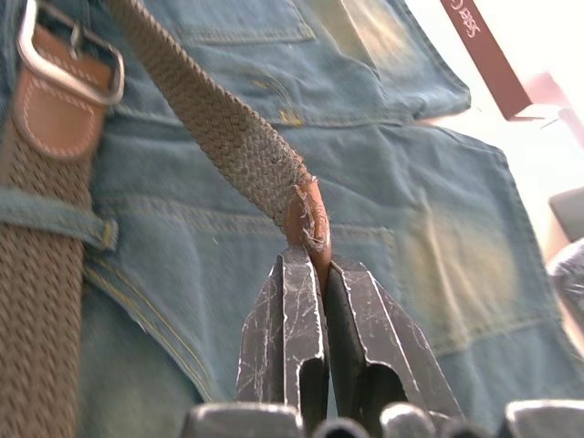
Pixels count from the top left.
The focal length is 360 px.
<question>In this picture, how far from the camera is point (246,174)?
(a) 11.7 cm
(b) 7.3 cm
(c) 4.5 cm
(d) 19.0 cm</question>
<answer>(a)</answer>
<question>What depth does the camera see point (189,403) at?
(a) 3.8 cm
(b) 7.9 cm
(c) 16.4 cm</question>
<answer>(c)</answer>
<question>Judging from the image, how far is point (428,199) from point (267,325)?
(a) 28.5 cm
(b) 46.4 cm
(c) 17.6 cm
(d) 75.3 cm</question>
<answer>(a)</answer>
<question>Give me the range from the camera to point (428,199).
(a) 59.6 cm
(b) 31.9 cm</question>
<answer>(b)</answer>
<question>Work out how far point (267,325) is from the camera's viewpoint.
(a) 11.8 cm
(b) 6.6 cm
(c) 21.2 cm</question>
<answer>(b)</answer>
